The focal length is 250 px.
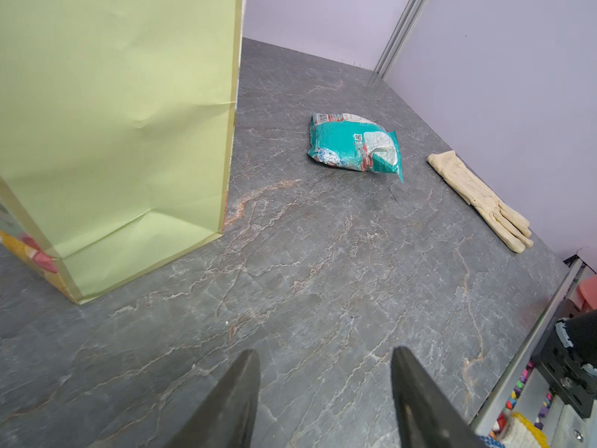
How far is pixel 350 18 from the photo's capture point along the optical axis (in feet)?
2.197

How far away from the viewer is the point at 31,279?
0.186 m

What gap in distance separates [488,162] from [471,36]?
0.311 metres

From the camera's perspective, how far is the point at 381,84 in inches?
28.43

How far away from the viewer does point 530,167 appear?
55.9 centimetres

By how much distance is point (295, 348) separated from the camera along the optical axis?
8.35 inches

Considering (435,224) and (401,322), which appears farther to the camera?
(435,224)

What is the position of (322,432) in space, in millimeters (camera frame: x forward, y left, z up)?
(183, -18, -141)

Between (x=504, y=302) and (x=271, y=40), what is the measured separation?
2.297ft

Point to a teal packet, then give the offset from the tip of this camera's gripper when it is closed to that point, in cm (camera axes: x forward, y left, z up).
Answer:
(352,149), offset (27.5, -7.4, 15.4)

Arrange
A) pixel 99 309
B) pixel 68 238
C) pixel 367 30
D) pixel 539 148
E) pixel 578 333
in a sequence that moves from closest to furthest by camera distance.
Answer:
pixel 68 238
pixel 99 309
pixel 578 333
pixel 539 148
pixel 367 30

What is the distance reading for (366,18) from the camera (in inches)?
27.14

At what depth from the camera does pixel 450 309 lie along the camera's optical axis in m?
0.293

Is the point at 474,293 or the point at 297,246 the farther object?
the point at 474,293

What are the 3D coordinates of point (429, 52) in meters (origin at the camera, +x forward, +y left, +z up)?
(0.705, -0.388, 0.475)

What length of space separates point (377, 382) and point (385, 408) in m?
0.018

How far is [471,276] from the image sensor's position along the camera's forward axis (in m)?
0.344

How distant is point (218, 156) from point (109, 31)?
0.278 ft
